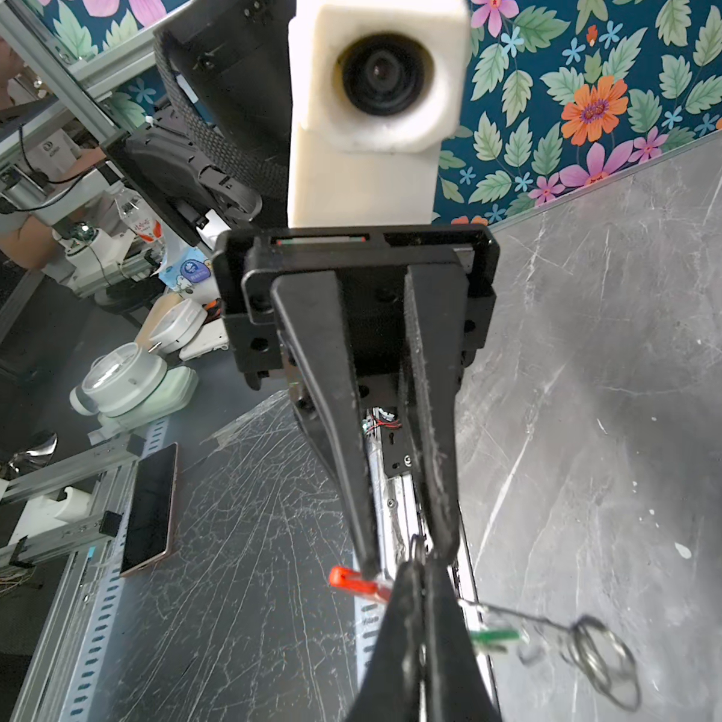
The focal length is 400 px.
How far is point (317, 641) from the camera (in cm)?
41.3
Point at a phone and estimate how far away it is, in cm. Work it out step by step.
Position in the image: (150, 506)
Edges: (145, 567), (159, 449)
Apparent size = sqrt((159 - 145)^2 + (567 - 449)^2) = 119 px
Physical size: about 16.1 cm
Depth = focal length * physical size / apparent size = 400 * 16.1 / 119 = 54.1 cm
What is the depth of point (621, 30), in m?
0.566
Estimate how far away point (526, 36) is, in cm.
55.5
